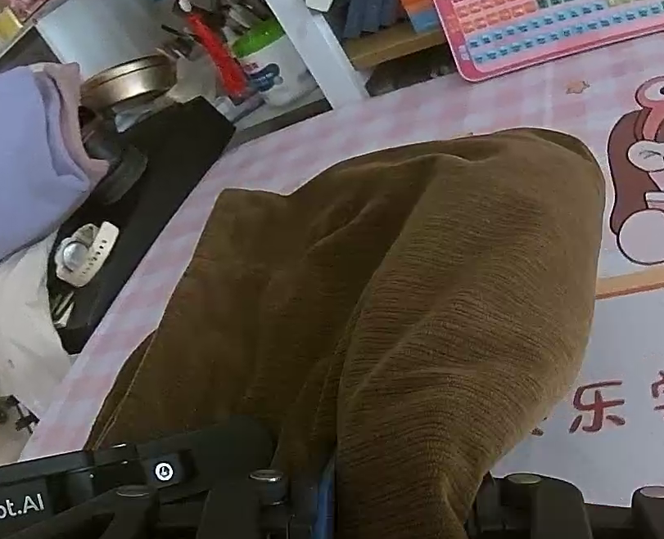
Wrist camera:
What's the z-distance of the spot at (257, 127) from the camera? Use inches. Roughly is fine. 30
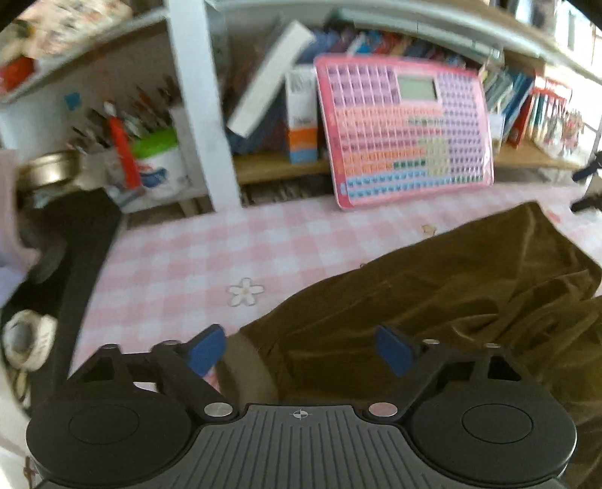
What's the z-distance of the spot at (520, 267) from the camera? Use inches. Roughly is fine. 10
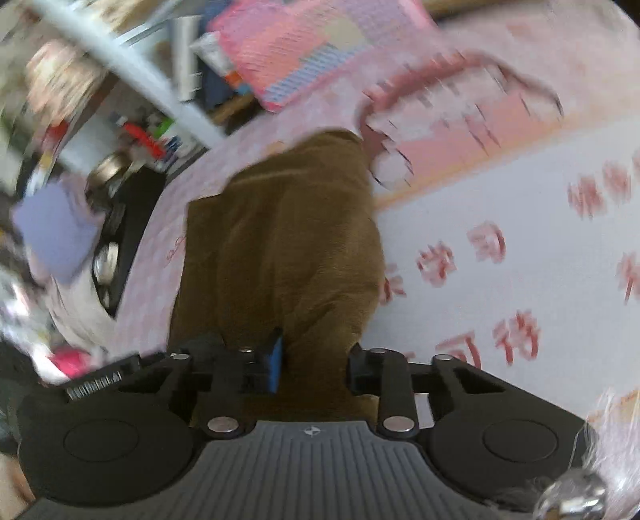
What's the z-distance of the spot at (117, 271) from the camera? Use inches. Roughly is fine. 19
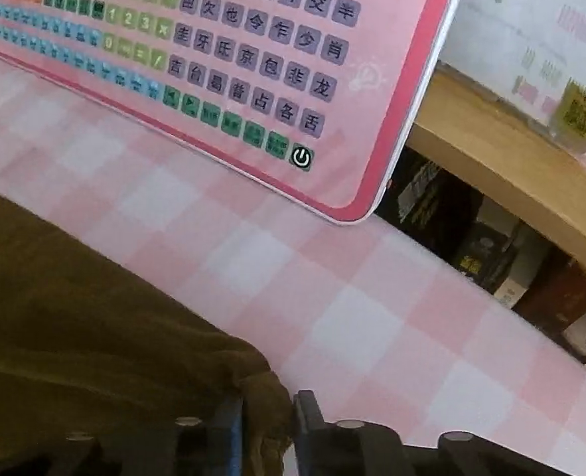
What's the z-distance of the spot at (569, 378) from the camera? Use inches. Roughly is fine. 7
